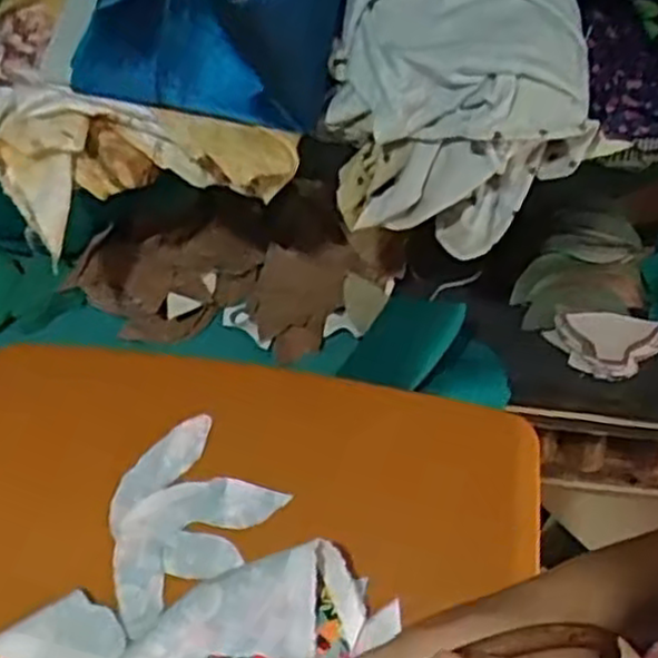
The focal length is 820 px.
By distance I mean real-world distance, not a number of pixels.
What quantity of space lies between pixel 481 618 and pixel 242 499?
1.132 ft

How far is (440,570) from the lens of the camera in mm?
630

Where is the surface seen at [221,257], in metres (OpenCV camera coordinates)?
(-0.111, -0.073, 0.872)

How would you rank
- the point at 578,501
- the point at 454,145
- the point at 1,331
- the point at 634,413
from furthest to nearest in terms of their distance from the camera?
the point at 578,501 > the point at 1,331 > the point at 634,413 > the point at 454,145

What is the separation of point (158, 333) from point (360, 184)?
0.989 ft

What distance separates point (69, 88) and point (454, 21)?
27.1cm

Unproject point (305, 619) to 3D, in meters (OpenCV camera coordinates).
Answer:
(-0.015, 0.191, 0.532)

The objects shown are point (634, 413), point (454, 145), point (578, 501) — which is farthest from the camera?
point (578, 501)

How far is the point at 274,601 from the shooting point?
0.529 m

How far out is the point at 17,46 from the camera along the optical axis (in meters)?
0.617

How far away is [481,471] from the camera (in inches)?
25.22

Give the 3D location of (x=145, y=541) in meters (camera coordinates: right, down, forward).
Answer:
(-0.134, 0.156, 0.607)

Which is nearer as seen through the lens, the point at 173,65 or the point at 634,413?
the point at 173,65

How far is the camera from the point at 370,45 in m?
0.588

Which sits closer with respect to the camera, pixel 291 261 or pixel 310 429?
pixel 310 429

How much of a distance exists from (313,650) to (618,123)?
0.429 m

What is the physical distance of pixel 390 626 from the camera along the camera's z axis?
1.812 feet

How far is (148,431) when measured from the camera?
661 millimetres

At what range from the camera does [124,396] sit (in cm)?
66.9

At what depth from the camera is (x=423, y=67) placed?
0.566 m

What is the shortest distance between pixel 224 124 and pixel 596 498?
2.991 ft

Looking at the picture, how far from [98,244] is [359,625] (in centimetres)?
50.1
